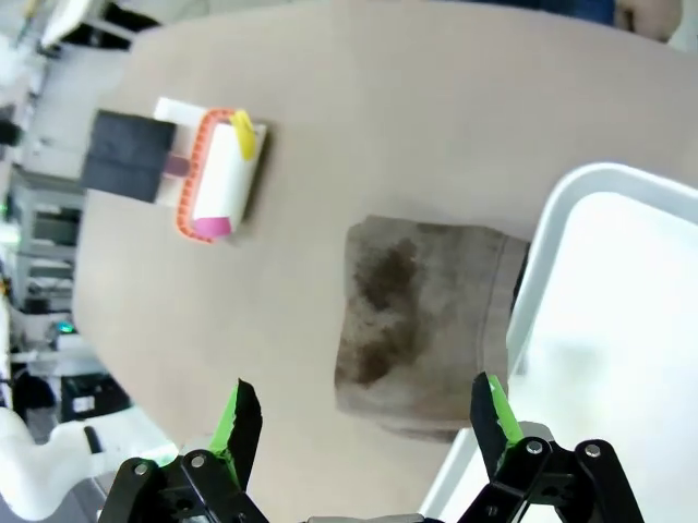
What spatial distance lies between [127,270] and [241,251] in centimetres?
26.5

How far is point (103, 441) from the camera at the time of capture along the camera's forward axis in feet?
1.90

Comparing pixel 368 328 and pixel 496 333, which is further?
pixel 368 328

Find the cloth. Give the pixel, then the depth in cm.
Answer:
[425, 317], 28.7 cm

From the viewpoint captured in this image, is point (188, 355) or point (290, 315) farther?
point (188, 355)

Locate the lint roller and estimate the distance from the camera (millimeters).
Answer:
[212,174], 366 millimeters

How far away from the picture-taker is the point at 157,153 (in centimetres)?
35.1

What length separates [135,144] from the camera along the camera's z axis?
1.116 ft

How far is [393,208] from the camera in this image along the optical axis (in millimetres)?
328

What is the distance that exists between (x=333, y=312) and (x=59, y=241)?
2128mm

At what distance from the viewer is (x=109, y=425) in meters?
0.62

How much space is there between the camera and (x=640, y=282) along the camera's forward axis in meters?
0.23

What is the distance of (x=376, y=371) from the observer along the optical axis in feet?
1.00

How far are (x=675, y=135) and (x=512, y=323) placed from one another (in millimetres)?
192

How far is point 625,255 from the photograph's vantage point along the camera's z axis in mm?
232

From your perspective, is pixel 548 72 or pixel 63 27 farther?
pixel 63 27

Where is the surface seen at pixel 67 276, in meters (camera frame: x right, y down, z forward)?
(-1.521, 0.035, 1.780)

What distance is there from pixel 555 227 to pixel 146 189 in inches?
14.23

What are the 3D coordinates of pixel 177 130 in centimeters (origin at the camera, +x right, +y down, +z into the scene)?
(-17.4, -14.1, 36.3)

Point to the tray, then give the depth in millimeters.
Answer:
[622, 326], 231 millimeters
